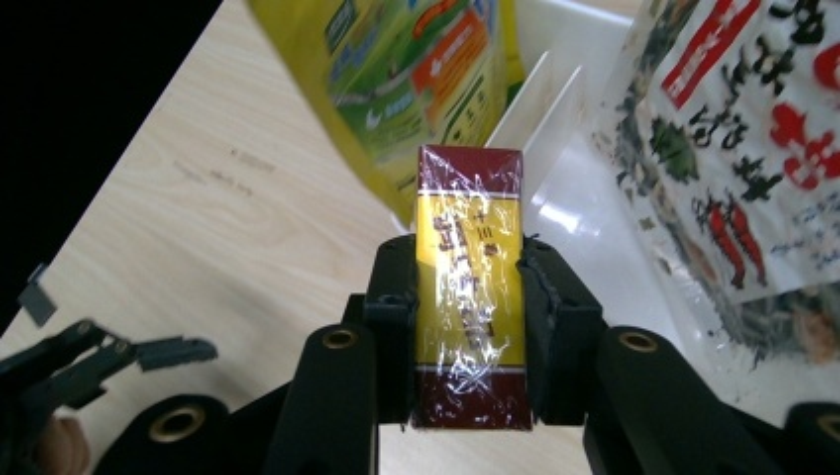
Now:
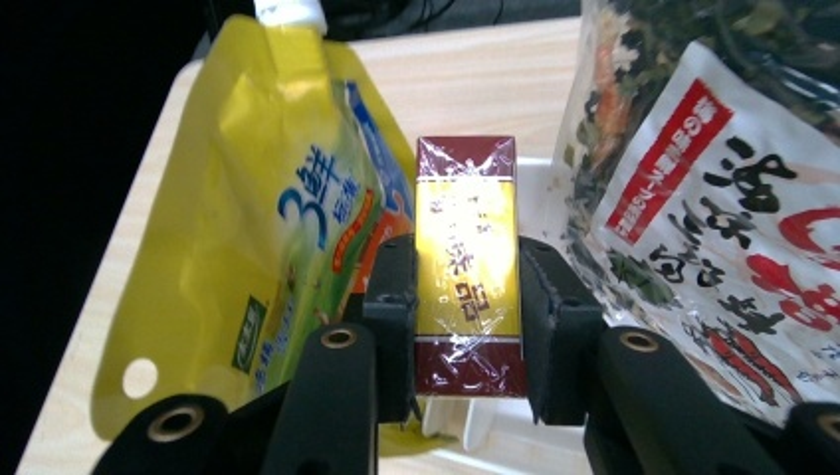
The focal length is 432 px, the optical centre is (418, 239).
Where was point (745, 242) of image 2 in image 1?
[779, 88]
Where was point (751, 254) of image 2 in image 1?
[779, 102]
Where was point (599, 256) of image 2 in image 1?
[644, 127]
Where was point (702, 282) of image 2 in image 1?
[726, 145]
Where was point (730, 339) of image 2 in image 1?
[728, 214]
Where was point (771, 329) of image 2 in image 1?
[767, 194]
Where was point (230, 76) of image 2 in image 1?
out of view
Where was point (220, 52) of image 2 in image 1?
out of view
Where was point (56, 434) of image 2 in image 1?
[135, 169]
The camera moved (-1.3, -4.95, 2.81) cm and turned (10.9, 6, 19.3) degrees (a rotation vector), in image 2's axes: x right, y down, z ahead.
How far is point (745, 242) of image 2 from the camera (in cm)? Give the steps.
Same point in image 1: (779, 88)
Lens distortion: small
With the camera's turn undone = (779, 88) rotated by (-10.9, -6, -19.3) degrees = (642, 93)
Disparity in y = 93 - 242 = -149 px
Pixels from centre = 93 - 239 = -146 px
Depth = (focal length · move down - pixels from centre · move ahead) / disparity = (432 · (-4.95) - (-146) · 2.81) / (-149) = (-2138.4 - (-410.26)) / (-149) = -1728.14 / (-149) = 11.6 cm
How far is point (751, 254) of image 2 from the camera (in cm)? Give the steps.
Same point in image 1: (779, 102)
Lens distortion: small
With the camera's turn undone = (779, 102) rotated by (-10.9, -6, -19.3) degrees = (648, 104)
Disparity in y = 104 - 254 = -150 px
Pixels from centre = 104 - 239 = -135 px
Depth = (focal length · move down - pixels from centre · move ahead) / disparity = (432 · (-4.95) - (-135) · 2.81) / (-150) = (-2138.4 - (-379.35)) / (-150) = -1759.05 / (-150) = 11.7 cm
